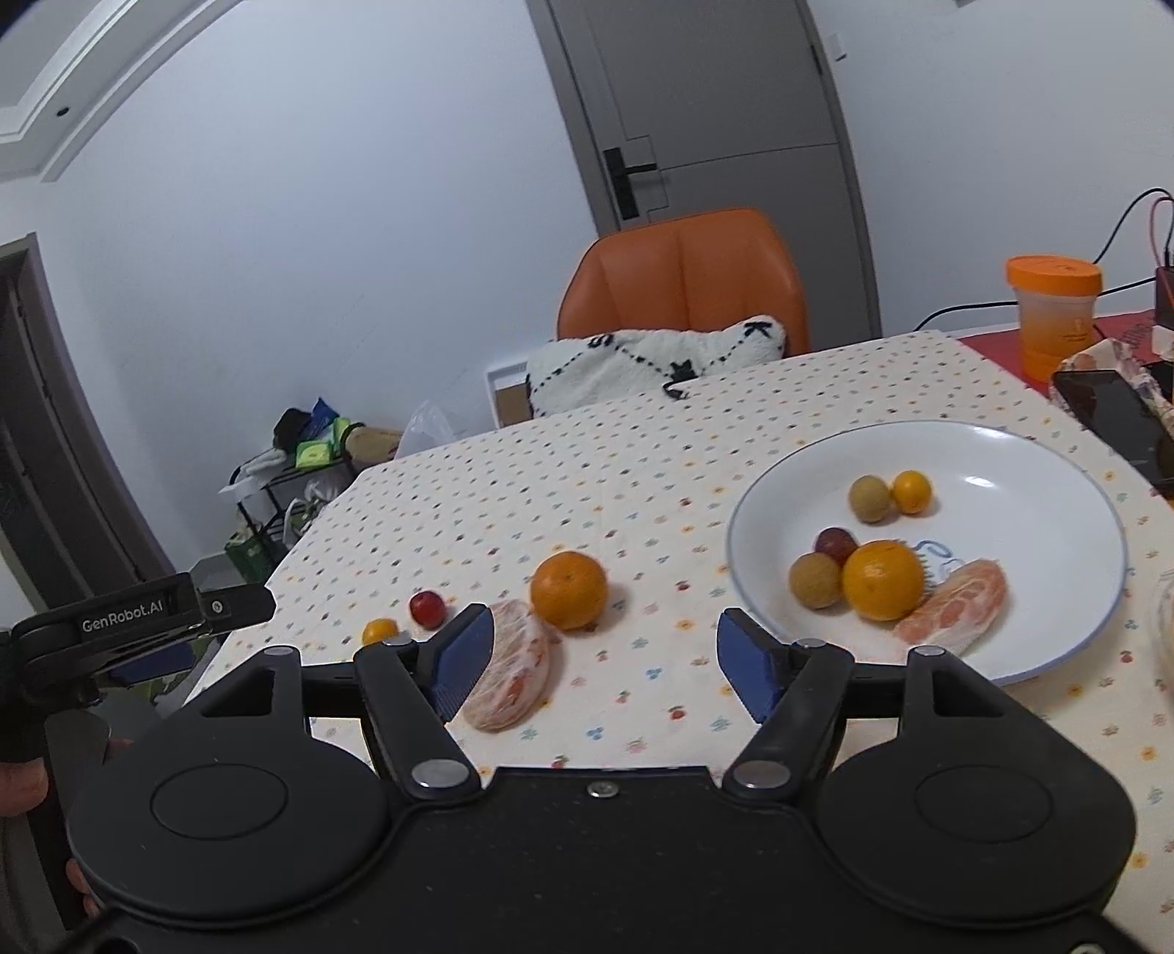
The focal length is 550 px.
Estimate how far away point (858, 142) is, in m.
1.361
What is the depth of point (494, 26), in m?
1.279
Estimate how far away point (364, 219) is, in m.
1.592
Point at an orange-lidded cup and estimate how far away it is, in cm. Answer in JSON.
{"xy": [1057, 289], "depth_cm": 32.8}
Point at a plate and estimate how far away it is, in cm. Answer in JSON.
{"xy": [1017, 505], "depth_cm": 24.7}
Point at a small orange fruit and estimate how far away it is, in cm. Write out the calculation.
Position in the image: (569, 588)
Edges: (534, 573), (604, 608)
Size in pixels = √((604 - 534)² + (608 - 573)²) = 78 px
Actual size ≈ 4.3 cm
Depth = focal length · actual size / size in pixels = 550 · 4.3 / 78 = 30.3 cm
